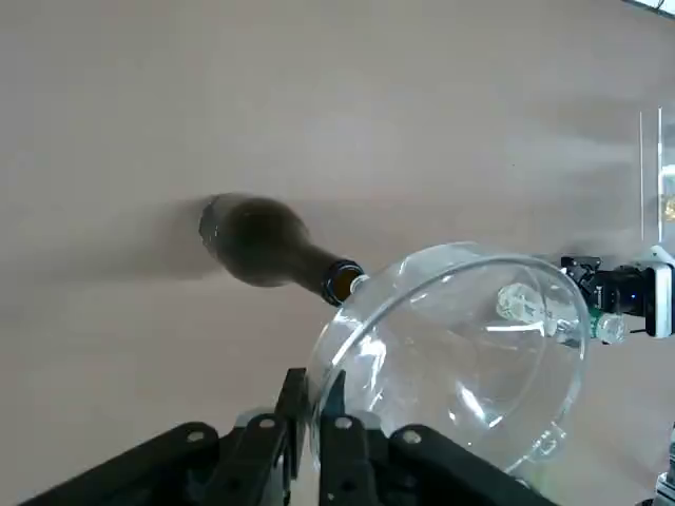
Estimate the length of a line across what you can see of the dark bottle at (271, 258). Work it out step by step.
Actual span ≈ 7.1 cm
Edges: (250, 284), (302, 221)
Span in pixels = √((302 - 250)² + (284 - 221)²) = 82 px
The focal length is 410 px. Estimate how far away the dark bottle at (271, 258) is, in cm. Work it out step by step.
Distance = focal length × actual span / span in pixels = 410 × 7.1 / 82 = 35.5 cm
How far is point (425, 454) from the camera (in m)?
0.095
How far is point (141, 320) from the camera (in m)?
0.473
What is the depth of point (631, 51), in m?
0.775
